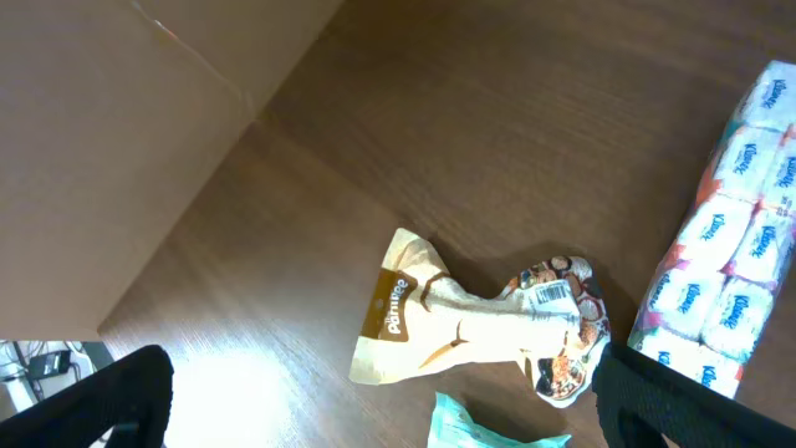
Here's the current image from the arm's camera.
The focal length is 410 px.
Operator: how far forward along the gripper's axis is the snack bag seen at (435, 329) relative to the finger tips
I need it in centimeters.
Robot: 21.2 cm
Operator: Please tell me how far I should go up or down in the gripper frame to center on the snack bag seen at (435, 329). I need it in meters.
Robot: down: 0.169 m
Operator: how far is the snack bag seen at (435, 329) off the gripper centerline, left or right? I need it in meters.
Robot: right: 0.034 m
